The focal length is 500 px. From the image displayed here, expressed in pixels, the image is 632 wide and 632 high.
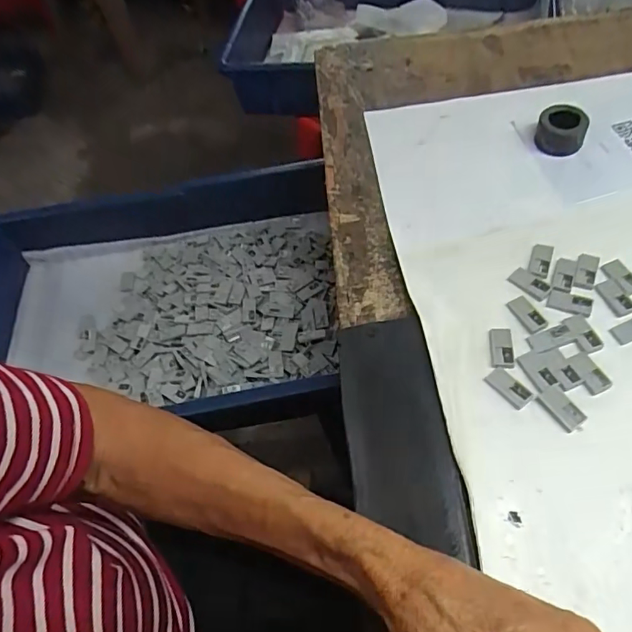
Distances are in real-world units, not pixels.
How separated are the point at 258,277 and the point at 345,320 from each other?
255 millimetres

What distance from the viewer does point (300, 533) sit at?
0.721 feet

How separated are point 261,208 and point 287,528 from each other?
489mm

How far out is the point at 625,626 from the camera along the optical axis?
0.687 feet

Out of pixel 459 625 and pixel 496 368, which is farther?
pixel 496 368

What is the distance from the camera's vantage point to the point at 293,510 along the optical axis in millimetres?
222

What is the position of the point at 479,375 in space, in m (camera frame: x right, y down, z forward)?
(0.101, 0.037, 0.298)

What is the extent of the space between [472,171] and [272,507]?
34.1 centimetres

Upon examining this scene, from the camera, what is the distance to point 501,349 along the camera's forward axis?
30.4 centimetres

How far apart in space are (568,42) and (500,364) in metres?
0.368

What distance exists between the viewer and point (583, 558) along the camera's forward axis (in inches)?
9.10

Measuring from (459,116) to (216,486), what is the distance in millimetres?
383

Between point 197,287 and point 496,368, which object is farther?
point 197,287

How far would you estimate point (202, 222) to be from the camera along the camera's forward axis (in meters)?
0.665

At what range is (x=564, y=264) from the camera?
33.6 centimetres

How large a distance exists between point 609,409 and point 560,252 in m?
0.123

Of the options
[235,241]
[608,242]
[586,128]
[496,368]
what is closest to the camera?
[496,368]

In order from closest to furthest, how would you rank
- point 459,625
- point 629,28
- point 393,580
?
point 459,625 → point 393,580 → point 629,28

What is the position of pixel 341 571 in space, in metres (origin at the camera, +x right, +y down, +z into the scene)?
(0.011, 0.110, 0.205)

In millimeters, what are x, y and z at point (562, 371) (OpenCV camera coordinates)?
(151, 34, 289)

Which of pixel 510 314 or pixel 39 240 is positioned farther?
pixel 39 240

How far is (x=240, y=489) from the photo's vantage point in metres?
0.239

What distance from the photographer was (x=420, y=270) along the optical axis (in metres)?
0.352
